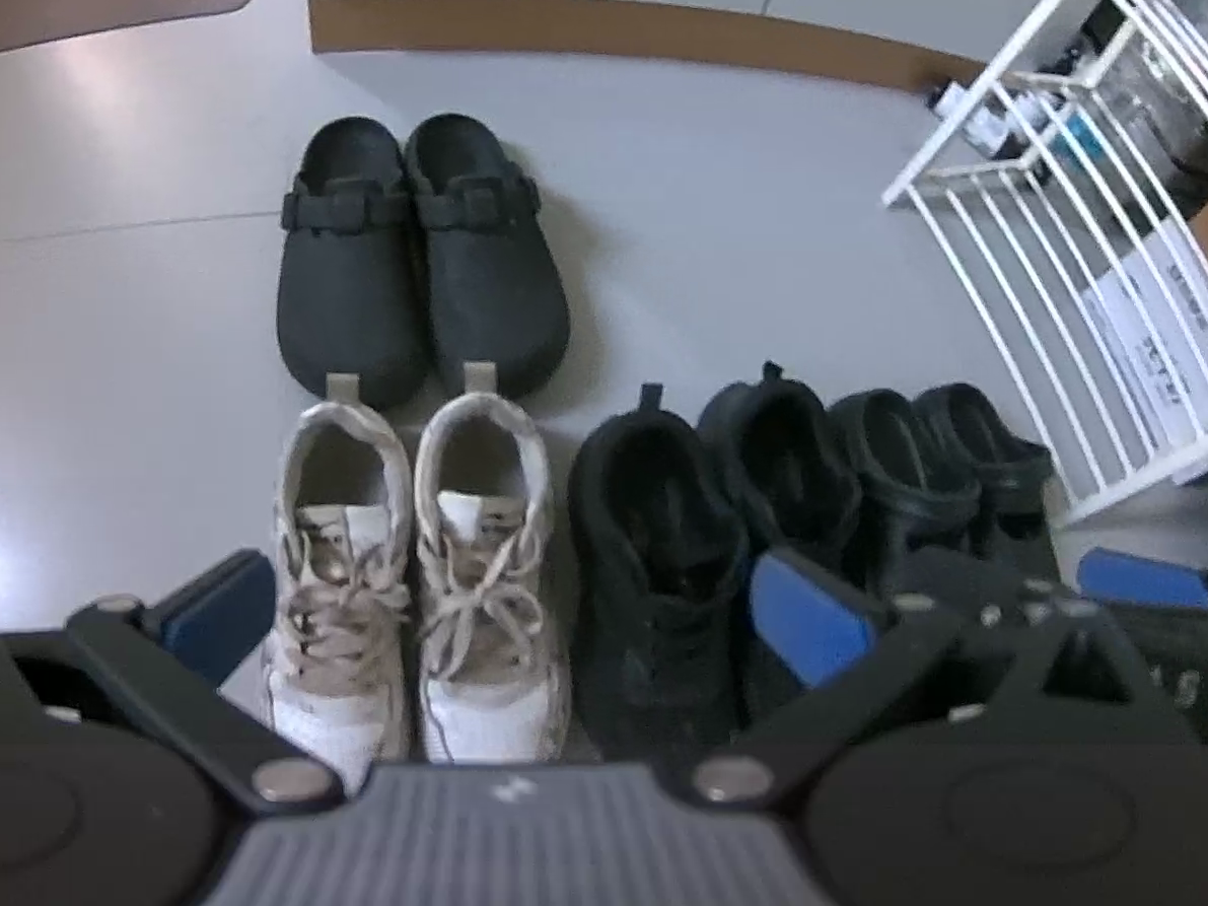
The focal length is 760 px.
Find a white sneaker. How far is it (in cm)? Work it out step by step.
Position in the image: (494, 679)
Edge pixels: (420, 565), (543, 563)
Apparent span = √((543 − 420)² + (565 − 563)²) = 123 px
Physical span ≈ 7.6 cm
Distance from the camera = focal length × physical span ÷ apparent span = 760 × 7.6 ÷ 123 = 47.0 cm
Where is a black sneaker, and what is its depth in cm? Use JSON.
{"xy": [662, 551], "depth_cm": 50.1}
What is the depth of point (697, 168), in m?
0.762
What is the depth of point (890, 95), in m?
0.883
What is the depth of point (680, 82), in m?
0.818
